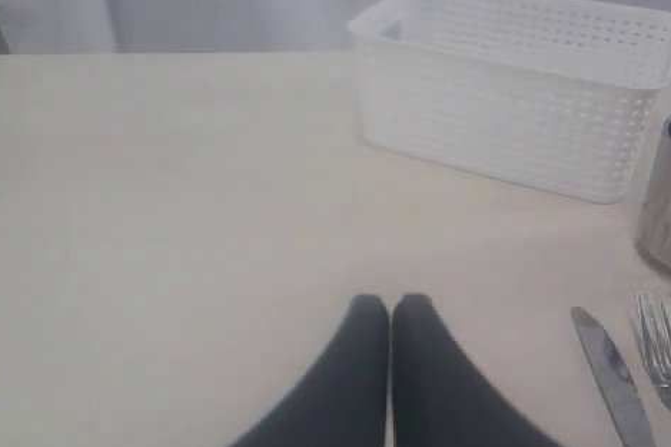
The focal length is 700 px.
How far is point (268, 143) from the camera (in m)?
0.542
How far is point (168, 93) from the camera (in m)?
0.613
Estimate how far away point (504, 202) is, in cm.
47.7
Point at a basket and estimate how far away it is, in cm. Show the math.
Location: (512, 75)
Opposite edges: (354, 43), (651, 112)
Span in the image = sqrt((651 - 354)^2 + (112 - 43)^2) = 305 px
Physical span ≈ 19.8 cm
Depth = focal length * physical span / span in the image = 700 * 19.8 / 305 = 45.4 cm
